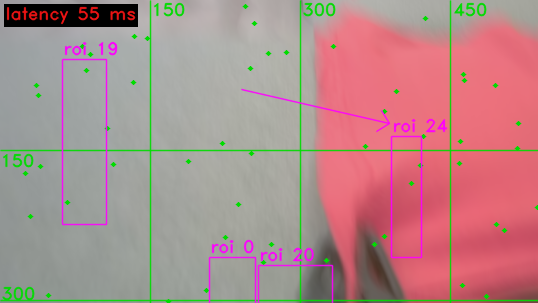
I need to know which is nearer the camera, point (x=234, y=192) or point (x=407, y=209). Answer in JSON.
{"result": "point (x=407, y=209)"}
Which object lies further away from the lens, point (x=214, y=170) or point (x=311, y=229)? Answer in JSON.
{"result": "point (x=214, y=170)"}
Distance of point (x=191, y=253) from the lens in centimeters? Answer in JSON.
{"result_cm": 13.1}
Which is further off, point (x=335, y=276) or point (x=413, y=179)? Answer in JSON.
{"result": "point (x=413, y=179)"}
